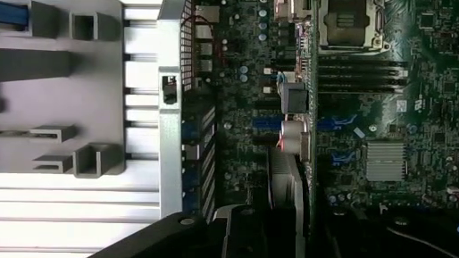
[request] If the robot picked up the motherboard seen at <387, 113>, which horizontal direction would it need to carry it to reach the grey block seen at <97, 160>?
[reply] left
[request] From the motherboard seen at <387, 113>, which vertical direction in the image leads to the grey block seen at <97, 160>? Say up or down.
[reply] down
[request] Does the grey block seen at <97, 160> come in narrower than 3 cm? (yes/no)
[reply] no
